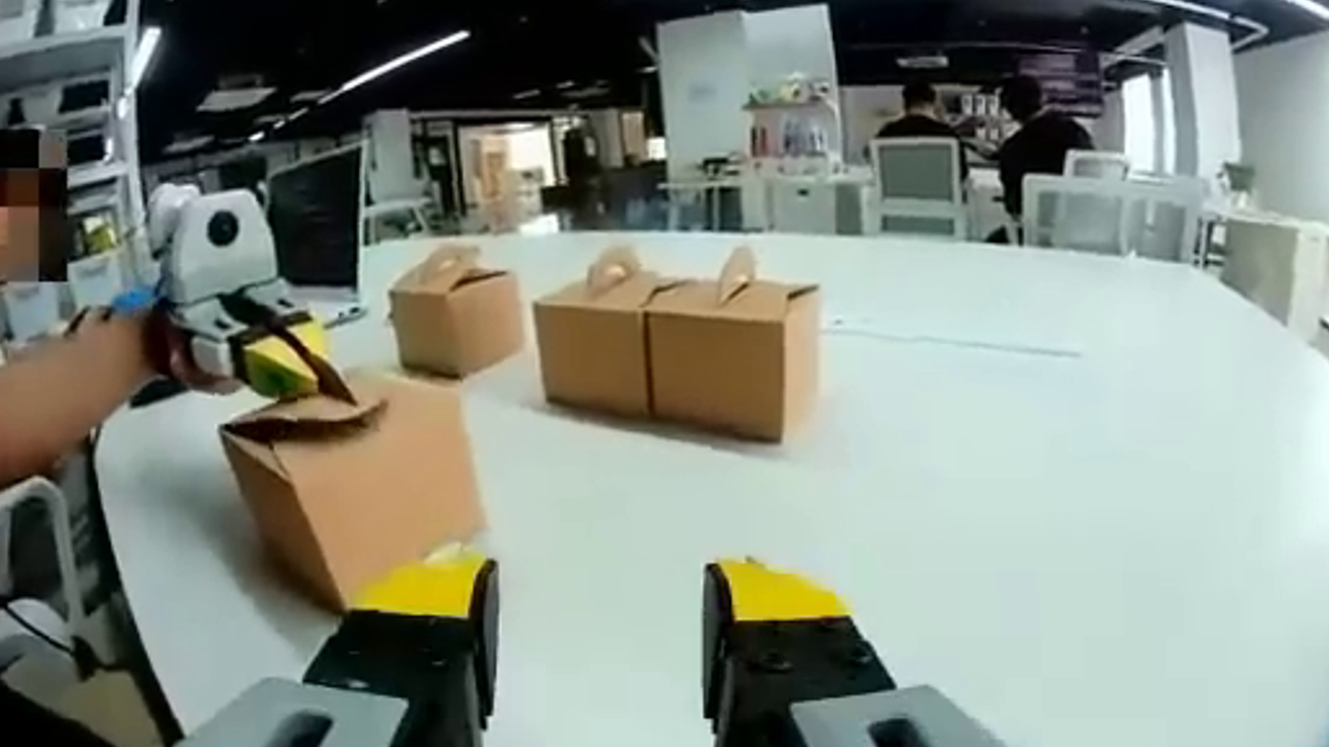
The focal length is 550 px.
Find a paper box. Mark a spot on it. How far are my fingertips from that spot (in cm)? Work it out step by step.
Where the fingertips would meet: at (644, 530), depth ≈ 12.8 cm
Paper box: at (458, 319), depth ≈ 48.9 cm
Ahead = object depth - fingertip depth = 48.9 - 12.8 = 36.1 cm
Right of the fingertips ≈ -14.0 cm
Down from the fingertips ≈ -4.6 cm
Total distance = sqrt(ahead^2 + right^2 + down^2) = sqrt(36.1^2 + (-14.0)^2 + (-4.6)^2) = 39.0 cm
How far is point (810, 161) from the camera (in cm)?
356.6
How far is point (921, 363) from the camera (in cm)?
41.6
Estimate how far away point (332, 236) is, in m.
0.798
